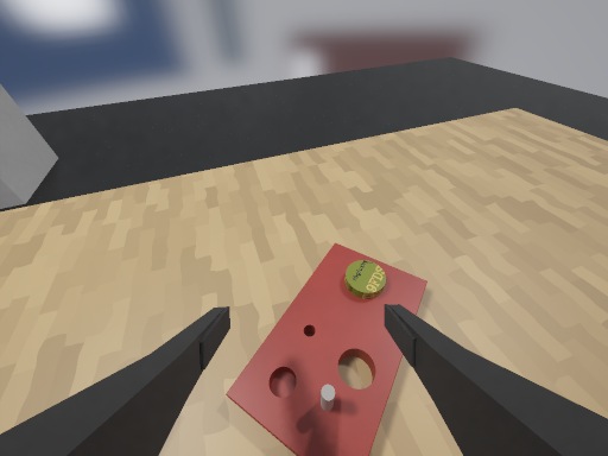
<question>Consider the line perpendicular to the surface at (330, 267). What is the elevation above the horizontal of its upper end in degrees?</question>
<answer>90 degrees</answer>
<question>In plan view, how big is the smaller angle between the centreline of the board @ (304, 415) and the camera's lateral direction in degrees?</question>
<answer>58 degrees</answer>
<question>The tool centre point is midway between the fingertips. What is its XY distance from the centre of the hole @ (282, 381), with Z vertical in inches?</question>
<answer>1 inch</answer>
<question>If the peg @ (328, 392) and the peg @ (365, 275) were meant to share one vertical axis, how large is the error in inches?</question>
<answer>4 inches</answer>
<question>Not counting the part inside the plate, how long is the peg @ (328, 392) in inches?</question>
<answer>1 inch</answer>
